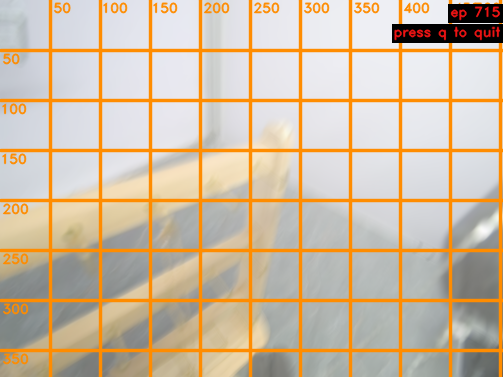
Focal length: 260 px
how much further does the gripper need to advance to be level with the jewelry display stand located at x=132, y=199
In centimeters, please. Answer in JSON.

{"result_cm": 7.5}

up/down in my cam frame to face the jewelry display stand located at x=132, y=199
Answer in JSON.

{"result": "up"}

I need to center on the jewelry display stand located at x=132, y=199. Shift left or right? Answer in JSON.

{"result": "left"}

